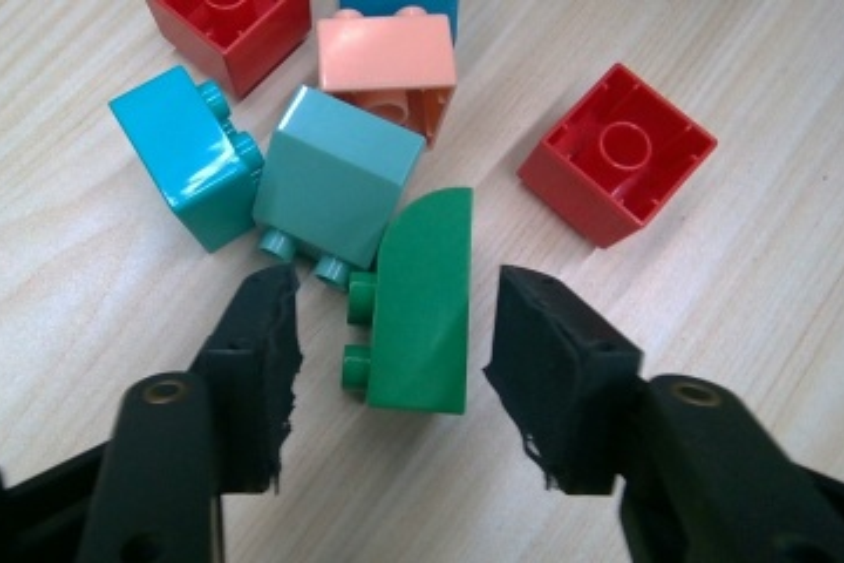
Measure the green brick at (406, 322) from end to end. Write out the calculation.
Actual size: about 4.3 cm
Endpoints: (403, 409), (411, 205)
Size in the image = sqrt((411 - 403)^2 + (409 - 205)^2) = 204 px
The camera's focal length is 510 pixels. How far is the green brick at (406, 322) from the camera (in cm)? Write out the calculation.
Depth = focal length * actual size / size in the image = 510 * 4.3 / 204 = 10.8 cm
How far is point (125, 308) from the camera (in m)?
0.136
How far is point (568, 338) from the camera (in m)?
0.074
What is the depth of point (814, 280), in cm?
14.0
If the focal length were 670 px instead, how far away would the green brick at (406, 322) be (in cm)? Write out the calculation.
Depth = focal length * actual size / size in the image = 670 * 4.3 / 204 = 14.1 cm
